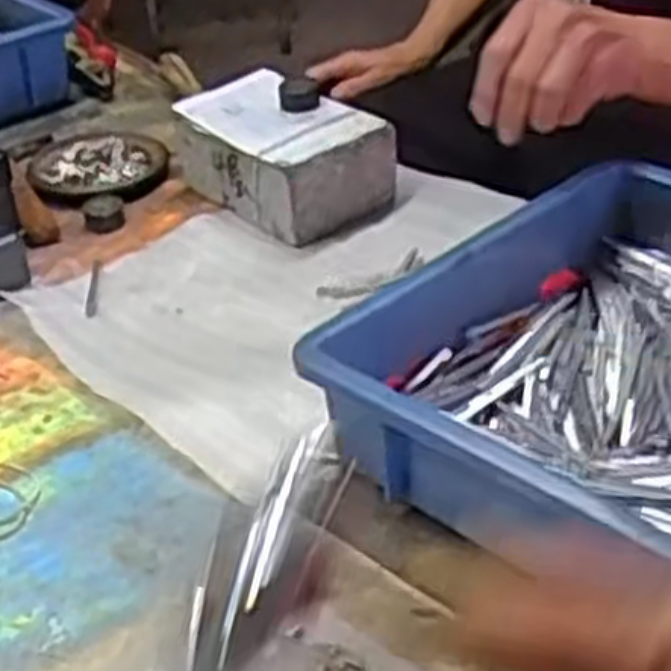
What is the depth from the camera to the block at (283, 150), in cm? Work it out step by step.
Edges: (173, 108), (391, 205)
True size parallel to the image plane: about 18.5 cm
Apparent size = sqrt((391 - 173)^2 + (205 - 108)^2) = 239 px
Focal length: about 1150 px
Depth = focal length * true size / apparent size = 1150 * 18.5 / 239 = 89.0 cm
